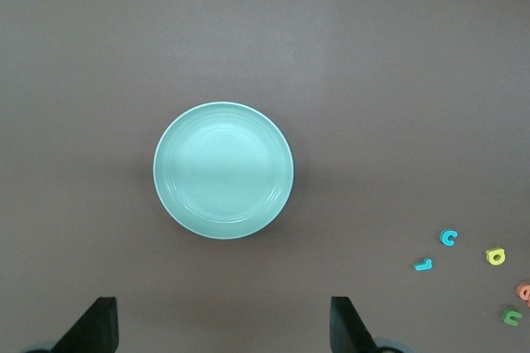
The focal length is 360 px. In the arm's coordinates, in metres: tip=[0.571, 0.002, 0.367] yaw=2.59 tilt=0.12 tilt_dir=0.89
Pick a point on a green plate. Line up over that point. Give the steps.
Green plate: pixel (223, 158)
Going straight down, the gripper lands at: (244, 157)
Error right in the picture ≈ -0.031 m
Error up in the picture ≈ -0.001 m
Picture right, in the arm's axes = (cos(yaw), sin(yaw)) = (cos(2.59), sin(2.59)) = (-0.852, 0.524)
Picture up, in the arm's axes = (-sin(yaw), cos(yaw)) = (-0.524, -0.852)
Move = error right × picture right + error up × picture up = -0.031 × (-0.852, 0.524) + (-0.001) × (-0.524, -0.852) = (0.027, -0.015) m
Target = tip + move = (0.571, 0.002) + (0.027, -0.015) = (0.598, -0.013) m
Length of the move = √(0.027² + (-0.015)²) = 0.031 m
Lined up to begin with (within 0.02 m)? 0.031 ≥ 0.02, so no
